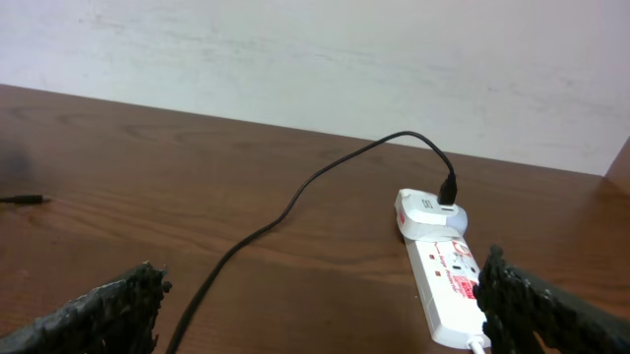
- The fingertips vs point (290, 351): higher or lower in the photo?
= Higher
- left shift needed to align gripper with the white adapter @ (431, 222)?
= Nope
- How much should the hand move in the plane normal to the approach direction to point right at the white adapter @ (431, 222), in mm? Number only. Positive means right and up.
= 122, -109
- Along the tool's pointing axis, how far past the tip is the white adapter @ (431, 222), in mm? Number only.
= 207
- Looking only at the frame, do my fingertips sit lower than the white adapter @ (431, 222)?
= Yep
